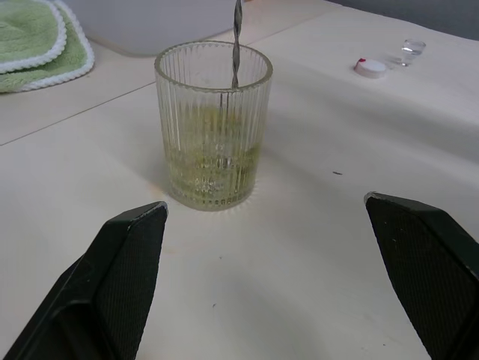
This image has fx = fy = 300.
camera depth of the white cap at (368,67):
392 mm
the white cap at (368,67) - width:
39 mm
